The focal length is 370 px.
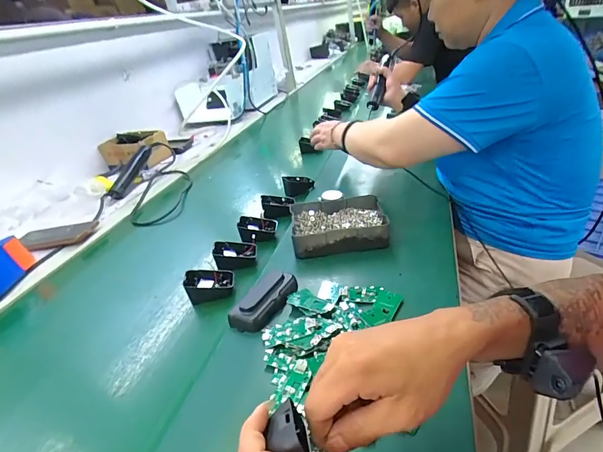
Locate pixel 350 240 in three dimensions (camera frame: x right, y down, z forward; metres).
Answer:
(0.080, 0.024, 0.601)

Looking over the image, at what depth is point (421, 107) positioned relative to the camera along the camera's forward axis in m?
0.63

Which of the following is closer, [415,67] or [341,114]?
[341,114]

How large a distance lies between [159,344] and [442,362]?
1.304 ft

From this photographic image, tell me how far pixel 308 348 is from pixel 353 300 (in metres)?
0.10

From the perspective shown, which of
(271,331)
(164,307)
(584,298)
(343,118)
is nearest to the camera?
(584,298)

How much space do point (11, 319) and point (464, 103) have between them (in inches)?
33.01

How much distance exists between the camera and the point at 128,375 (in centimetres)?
50.2

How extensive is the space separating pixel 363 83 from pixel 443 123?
4.456 ft

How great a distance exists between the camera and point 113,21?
1.28 metres

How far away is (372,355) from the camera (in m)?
0.24

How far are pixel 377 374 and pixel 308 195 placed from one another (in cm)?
66.9

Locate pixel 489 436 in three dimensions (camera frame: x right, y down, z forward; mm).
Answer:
(488, 547, 924)

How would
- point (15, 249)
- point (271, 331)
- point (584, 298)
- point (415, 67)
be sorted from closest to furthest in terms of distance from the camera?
point (584, 298)
point (271, 331)
point (15, 249)
point (415, 67)

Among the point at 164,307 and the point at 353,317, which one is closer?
the point at 353,317

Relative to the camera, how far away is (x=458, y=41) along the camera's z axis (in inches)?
28.58

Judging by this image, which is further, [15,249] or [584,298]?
[15,249]

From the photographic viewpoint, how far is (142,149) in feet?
3.63

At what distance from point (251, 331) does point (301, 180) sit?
444 millimetres

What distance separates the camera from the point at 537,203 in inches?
25.58

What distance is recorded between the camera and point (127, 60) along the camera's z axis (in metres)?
1.41

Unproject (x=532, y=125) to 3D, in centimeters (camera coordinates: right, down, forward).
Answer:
(38.1, -16.6, 57.9)

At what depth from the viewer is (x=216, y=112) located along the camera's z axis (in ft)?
5.00
